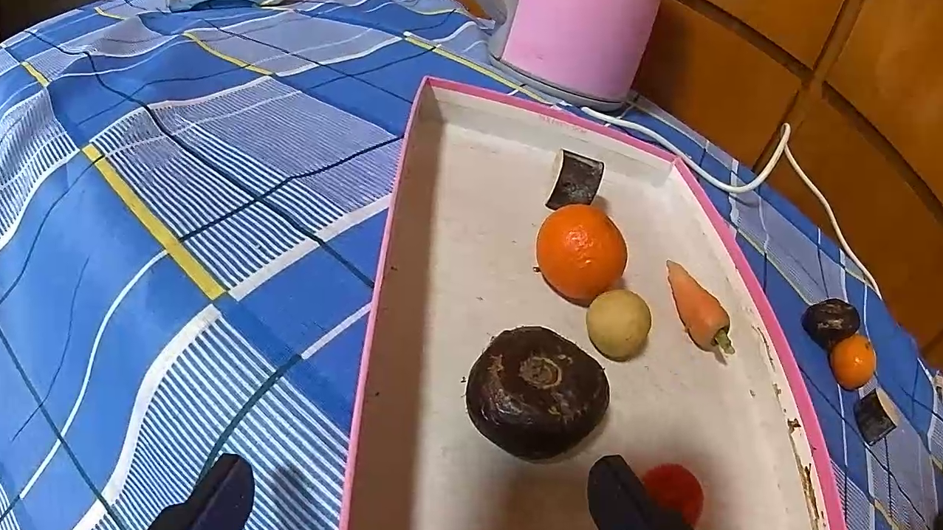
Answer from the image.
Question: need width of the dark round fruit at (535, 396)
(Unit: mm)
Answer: 40 mm

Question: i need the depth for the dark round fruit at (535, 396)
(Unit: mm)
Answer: 125 mm

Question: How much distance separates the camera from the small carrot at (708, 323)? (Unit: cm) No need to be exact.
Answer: 18 cm

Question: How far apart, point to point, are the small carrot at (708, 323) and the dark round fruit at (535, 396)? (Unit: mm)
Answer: 115 mm

